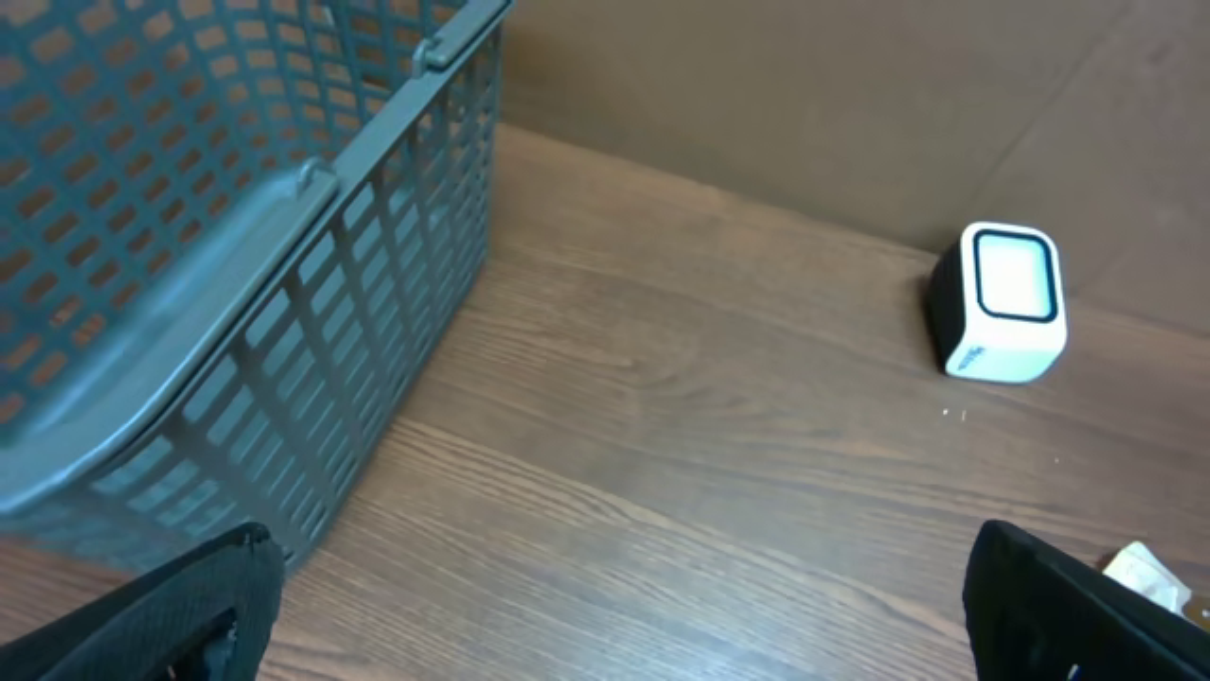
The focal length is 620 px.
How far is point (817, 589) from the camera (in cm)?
44.9
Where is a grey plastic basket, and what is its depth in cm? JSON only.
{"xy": [246, 152], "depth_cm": 54.5}
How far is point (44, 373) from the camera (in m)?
0.431
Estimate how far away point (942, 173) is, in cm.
59.0
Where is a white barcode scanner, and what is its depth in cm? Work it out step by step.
Pixel: (993, 299)
Edges: (985, 221), (1004, 381)
Span in the image = √((1004 − 985)² + (381 − 221)²) = 161 px
Real span ≈ 14.6 cm
Distance = focal length × real span / span in the image = 620 × 14.6 / 161 = 56.2 cm
